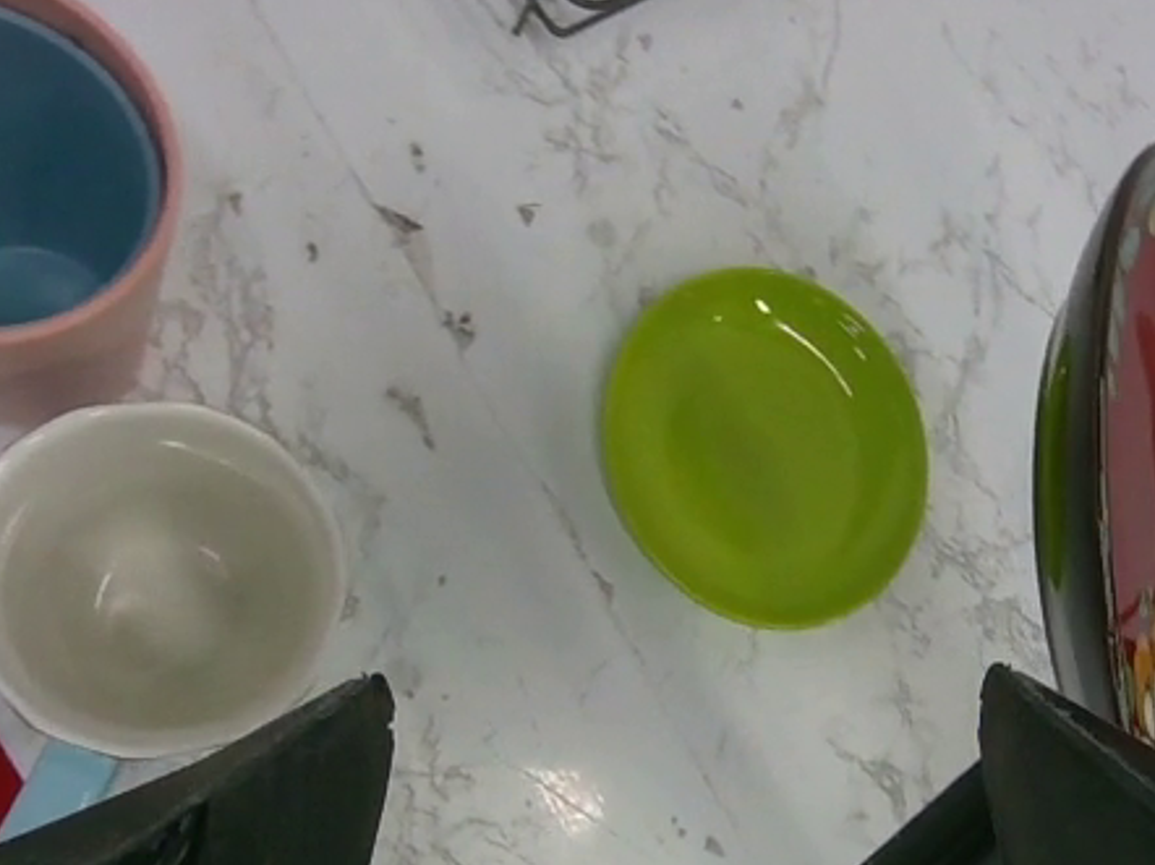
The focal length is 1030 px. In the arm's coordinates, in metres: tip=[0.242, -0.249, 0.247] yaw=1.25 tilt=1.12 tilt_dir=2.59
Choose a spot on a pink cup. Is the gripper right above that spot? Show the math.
Pink cup: pixel (40, 367)
Where the gripper would land: (409, 732)
Gap right in the picture ≈ -0.106 m
Gap up in the picture ≈ 0.081 m
Picture right, in the arm's axes = (cos(yaw), sin(yaw)) = (cos(1.25), sin(1.25)) = (0.315, 0.949)
Picture up, in the arm's axes = (-sin(yaw), cos(yaw)) = (-0.949, 0.315)
Move = gap right × picture right + gap up × picture up = -0.106 × (0.315, 0.949) + 0.081 × (-0.949, 0.315) = (-0.110, -0.075) m
Goal = tip + move = (0.242, -0.249) + (-0.110, -0.075) = (0.132, -0.324) m
Length of the move = √((-0.110)² + (-0.075)²) = 0.133 m
Lined up (within 0.02 m)? 0.133 ≥ 0.02, so no
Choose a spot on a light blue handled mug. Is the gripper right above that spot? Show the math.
Light blue handled mug: pixel (145, 576)
Where the gripper would land: (409, 732)
Gap right in the picture ≈ -0.087 m
Gap up in the picture ≈ 0.049 m
Picture right, in the arm's axes = (cos(yaw), sin(yaw)) = (cos(1.25), sin(1.25)) = (0.315, 0.949)
Picture up, in the arm's axes = (-sin(yaw), cos(yaw)) = (-0.949, 0.315)
Move = gap right × picture right + gap up × picture up = -0.087 × (0.315, 0.949) + 0.049 × (-0.949, 0.315) = (-0.074, -0.067) m
Goal = tip + move = (0.242, -0.249) + (-0.074, -0.067) = (0.168, -0.316) m
Length of the move = √((-0.074)² + (-0.067)²) = 0.100 m
Lined up (within 0.02 m)? 0.100 ≥ 0.02, so no
